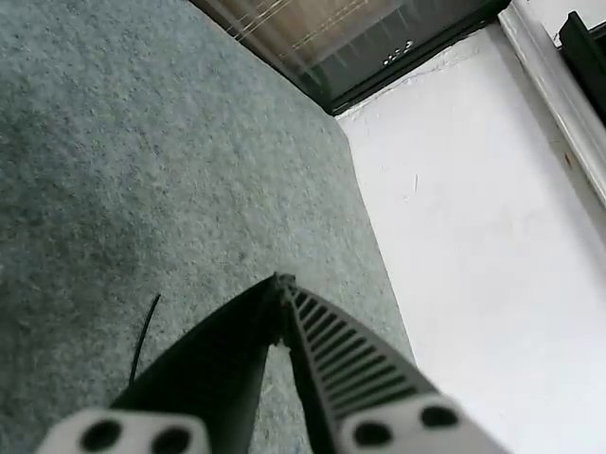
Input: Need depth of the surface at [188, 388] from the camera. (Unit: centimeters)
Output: Depth: 8.8 cm.
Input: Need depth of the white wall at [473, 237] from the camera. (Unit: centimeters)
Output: Depth: 49.8 cm.
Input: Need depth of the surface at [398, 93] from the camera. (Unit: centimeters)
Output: Depth: 58.8 cm.
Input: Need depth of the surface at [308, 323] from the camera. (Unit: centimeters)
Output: Depth: 10.8 cm.
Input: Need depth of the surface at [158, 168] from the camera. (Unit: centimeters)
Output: Depth: 26.9 cm.
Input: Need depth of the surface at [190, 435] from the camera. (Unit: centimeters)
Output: Depth: 7.3 cm.
